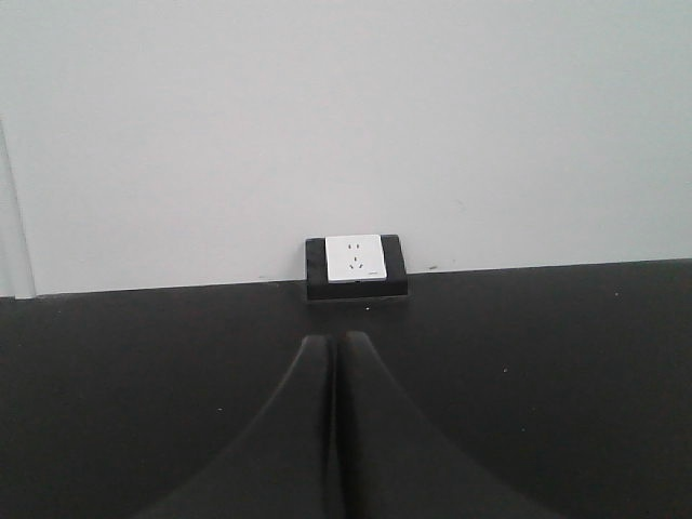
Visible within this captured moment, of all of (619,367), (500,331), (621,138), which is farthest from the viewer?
(621,138)

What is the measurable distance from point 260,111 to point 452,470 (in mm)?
742

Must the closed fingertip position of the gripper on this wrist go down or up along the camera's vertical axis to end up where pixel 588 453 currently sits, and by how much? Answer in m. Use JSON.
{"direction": "down", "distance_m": 0.145}

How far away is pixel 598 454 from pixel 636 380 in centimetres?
14.1

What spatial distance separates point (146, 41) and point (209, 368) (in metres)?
0.450

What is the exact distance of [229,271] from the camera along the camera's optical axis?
0.841 meters

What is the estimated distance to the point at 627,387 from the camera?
1.704 ft

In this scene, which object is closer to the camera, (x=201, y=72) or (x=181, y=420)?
(x=181, y=420)

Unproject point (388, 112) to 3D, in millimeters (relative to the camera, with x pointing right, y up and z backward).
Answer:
(80, 179, -782)

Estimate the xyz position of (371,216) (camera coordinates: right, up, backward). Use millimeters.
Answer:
(58, 29, -832)

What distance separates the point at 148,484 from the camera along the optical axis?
16.02 inches

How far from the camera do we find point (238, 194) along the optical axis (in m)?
0.806

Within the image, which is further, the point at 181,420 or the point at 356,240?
the point at 356,240

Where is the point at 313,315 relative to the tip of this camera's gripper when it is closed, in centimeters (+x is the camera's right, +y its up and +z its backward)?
(-2.9, -7.6, -58.6)

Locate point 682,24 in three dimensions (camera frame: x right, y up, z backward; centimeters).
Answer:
(49.9, 30.2, -76.7)

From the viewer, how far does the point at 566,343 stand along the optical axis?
60.9 cm

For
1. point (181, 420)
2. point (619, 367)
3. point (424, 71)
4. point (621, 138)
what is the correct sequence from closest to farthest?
point (181, 420) → point (619, 367) → point (424, 71) → point (621, 138)

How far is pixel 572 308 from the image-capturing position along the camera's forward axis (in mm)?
701

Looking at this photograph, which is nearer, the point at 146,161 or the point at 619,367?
the point at 619,367

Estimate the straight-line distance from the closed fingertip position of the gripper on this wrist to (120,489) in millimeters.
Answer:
364

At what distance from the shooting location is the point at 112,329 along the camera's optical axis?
0.679 metres

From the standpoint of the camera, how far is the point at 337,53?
2.461ft

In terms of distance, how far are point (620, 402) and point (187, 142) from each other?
0.624m

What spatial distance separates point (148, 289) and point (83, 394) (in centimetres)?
30.4

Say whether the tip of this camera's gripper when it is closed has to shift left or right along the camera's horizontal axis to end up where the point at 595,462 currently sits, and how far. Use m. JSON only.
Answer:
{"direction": "right", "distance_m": 0.203}

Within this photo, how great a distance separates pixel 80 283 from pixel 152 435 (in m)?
0.433

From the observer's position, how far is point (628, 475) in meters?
0.404
